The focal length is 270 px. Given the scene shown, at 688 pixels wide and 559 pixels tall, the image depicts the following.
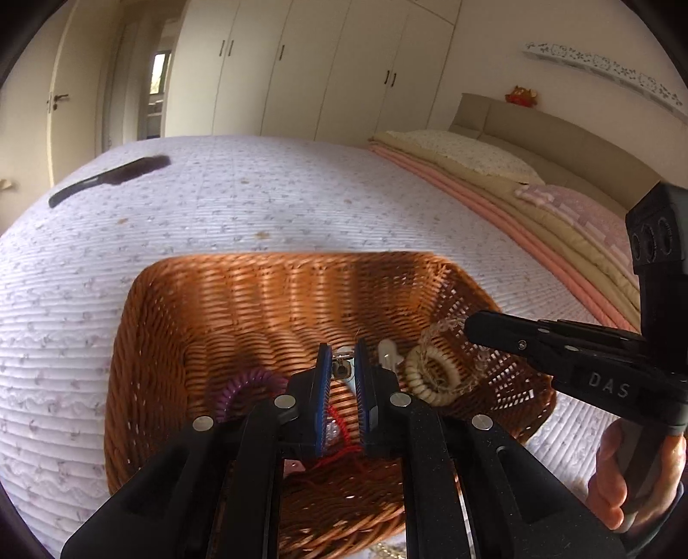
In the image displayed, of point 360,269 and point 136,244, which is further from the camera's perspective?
point 136,244

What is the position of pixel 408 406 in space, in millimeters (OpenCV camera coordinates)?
(20, 37, 73)

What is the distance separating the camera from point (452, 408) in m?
0.18

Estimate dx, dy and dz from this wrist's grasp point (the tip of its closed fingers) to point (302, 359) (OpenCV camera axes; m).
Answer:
(-0.030, 0.020, 0.056)

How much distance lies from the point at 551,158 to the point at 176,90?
2273 millimetres

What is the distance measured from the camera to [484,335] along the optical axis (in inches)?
5.26

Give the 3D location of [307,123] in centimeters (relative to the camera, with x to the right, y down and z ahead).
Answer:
(-26.1, -117.9, 167.2)

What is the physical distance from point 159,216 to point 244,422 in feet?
1.24

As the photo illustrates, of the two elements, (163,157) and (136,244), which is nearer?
(136,244)

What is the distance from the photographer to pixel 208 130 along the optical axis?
1.43 meters

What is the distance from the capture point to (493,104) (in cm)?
114.6

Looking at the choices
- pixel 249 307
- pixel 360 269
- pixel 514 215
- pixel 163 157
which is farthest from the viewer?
pixel 514 215

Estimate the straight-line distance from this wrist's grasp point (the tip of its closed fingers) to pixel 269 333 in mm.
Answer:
94

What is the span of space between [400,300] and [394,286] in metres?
0.02

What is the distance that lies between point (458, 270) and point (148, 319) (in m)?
0.27

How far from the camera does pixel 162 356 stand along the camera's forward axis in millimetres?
133

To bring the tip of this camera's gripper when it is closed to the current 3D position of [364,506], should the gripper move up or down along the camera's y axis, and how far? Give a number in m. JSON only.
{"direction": "down", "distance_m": 0.073}

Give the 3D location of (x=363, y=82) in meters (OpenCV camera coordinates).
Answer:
(0.153, -1.528, 1.569)

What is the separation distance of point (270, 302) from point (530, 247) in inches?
29.40

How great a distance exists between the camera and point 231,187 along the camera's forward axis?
45.4 cm

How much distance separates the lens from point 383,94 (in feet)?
5.51

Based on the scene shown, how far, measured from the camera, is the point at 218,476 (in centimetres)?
5.1

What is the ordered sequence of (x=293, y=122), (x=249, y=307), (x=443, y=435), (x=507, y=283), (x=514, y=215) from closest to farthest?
(x=443, y=435) < (x=249, y=307) < (x=507, y=283) < (x=514, y=215) < (x=293, y=122)

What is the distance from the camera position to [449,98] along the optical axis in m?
1.67

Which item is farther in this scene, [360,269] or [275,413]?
[360,269]

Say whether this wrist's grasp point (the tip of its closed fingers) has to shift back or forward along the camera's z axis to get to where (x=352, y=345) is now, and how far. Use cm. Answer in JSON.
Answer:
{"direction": "forward", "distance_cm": 8.1}

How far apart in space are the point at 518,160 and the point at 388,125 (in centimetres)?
132.7
